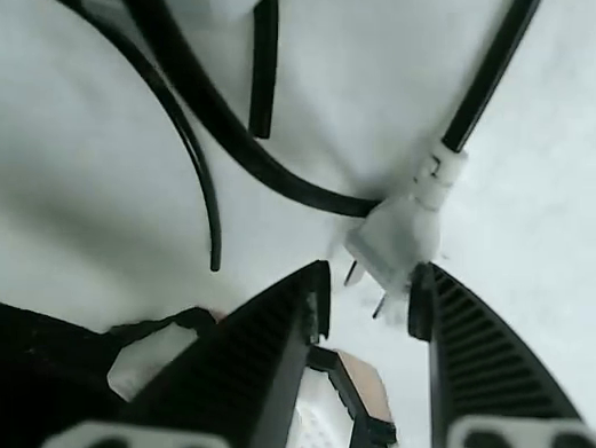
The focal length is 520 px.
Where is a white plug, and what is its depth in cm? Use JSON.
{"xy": [397, 237], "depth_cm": 12.7}
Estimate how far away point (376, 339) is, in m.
0.180
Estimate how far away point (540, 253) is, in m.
0.134
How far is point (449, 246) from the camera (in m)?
0.140
